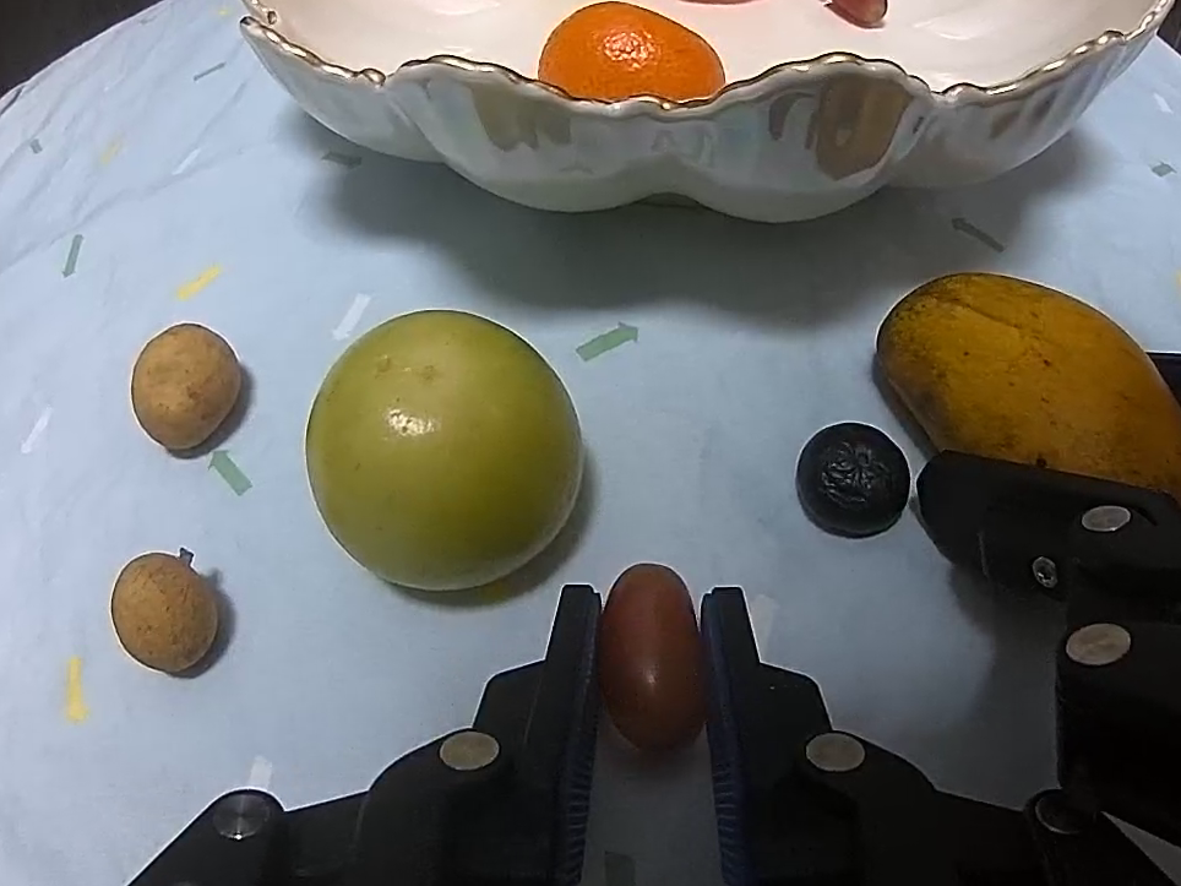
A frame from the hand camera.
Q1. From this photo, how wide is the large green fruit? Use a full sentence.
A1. The large green fruit is roughly 1.7 in across.

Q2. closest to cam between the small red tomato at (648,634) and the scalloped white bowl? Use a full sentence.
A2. For the small red tomato at (648,634) versus the scalloped white bowl, closer to the camera is the small red tomato.

